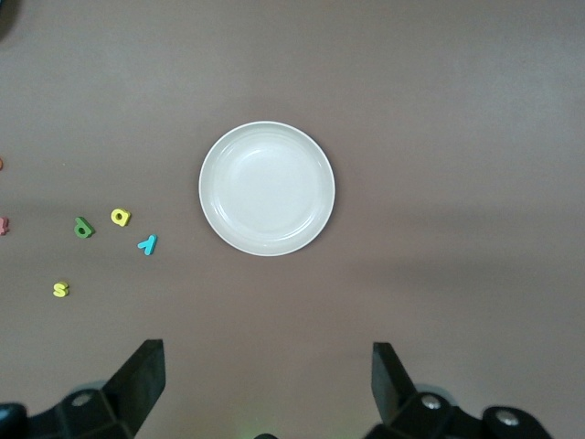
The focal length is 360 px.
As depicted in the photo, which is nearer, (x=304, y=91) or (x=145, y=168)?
(x=304, y=91)

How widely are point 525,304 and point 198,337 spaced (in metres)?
0.545

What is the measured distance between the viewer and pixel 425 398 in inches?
4.15

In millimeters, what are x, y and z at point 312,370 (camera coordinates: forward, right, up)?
(614, 30, -261)

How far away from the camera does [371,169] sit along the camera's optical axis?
20.78 inches

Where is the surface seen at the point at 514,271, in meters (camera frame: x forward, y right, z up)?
(0.555, 0.347, -0.079)

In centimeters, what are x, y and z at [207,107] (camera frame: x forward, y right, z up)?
(51.6, -12.7, 16.6)

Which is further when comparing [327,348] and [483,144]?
[327,348]

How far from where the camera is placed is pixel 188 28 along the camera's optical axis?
0.491 metres

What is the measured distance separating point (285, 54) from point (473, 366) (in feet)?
1.921

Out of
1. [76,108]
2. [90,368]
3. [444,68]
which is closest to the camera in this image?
[444,68]

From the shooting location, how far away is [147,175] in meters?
0.544

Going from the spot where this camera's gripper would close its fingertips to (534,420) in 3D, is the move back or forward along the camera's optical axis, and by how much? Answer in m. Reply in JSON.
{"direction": "back", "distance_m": 0.068}

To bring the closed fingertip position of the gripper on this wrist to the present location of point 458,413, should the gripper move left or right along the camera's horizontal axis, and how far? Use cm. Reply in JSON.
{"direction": "right", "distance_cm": 5.9}

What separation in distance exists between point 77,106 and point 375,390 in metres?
0.575

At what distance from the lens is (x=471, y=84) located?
1.619 ft

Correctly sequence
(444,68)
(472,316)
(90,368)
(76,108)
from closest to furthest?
(444,68) → (76,108) → (472,316) → (90,368)

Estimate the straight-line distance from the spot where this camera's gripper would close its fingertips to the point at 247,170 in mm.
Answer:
396

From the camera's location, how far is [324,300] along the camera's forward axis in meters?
0.582

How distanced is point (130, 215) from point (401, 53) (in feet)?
1.550

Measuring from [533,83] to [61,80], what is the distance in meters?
0.677

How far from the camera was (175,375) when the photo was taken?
630mm

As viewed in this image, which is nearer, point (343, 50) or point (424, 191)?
point (343, 50)

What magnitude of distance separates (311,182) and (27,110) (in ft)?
1.445

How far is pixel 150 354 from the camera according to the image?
0.135 metres

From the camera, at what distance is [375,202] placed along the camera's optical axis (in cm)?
54.0

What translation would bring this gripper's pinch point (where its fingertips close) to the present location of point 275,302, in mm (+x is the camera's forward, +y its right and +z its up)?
(423, -21, -75)
